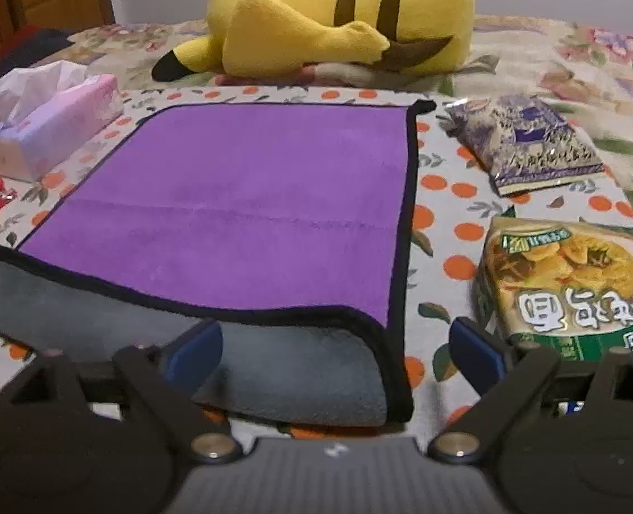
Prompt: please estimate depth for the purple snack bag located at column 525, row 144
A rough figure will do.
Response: roughly 30cm

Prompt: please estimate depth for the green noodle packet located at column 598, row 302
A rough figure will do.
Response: roughly 16cm

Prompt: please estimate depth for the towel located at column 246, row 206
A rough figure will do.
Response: roughly 29cm

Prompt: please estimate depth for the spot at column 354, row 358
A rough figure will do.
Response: roughly 17cm

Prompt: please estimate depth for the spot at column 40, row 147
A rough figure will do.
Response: roughly 36cm

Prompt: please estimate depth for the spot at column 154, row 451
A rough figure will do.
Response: roughly 5cm

